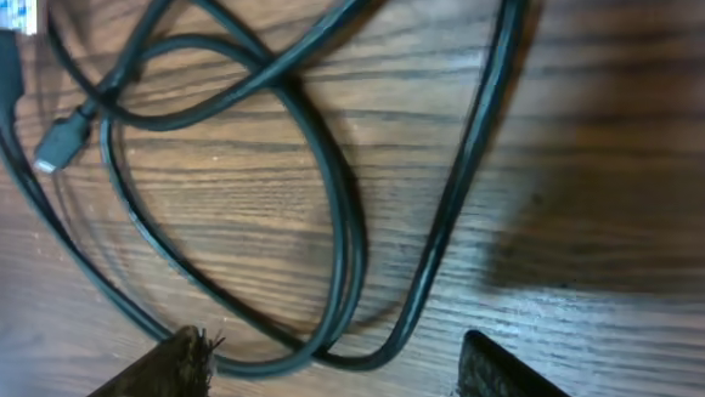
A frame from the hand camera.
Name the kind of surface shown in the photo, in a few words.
Brown wood-grain surface
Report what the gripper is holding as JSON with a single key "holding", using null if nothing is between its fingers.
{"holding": null}
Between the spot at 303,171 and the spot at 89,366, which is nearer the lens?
The spot at 303,171
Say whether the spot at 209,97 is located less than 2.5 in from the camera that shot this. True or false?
False
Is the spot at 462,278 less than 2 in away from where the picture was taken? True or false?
False
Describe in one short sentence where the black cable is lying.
The black cable is lying in loops on a brown wood-grain surface.
